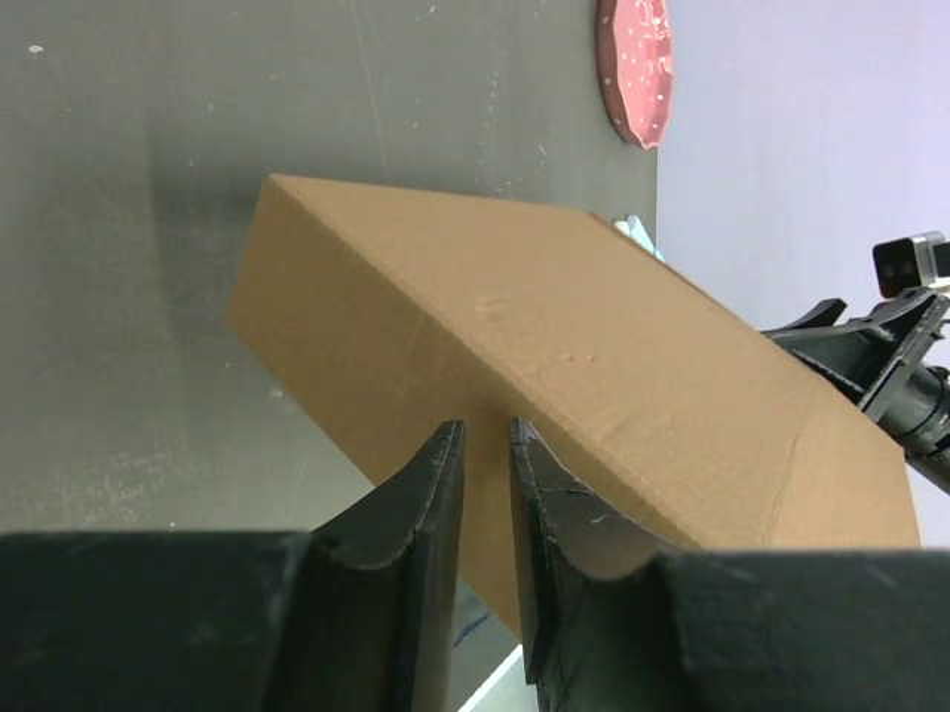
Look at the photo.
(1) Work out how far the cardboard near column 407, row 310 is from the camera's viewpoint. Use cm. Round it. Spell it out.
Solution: Sixteen centimetres.
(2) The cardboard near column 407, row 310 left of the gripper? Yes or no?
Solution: Yes.
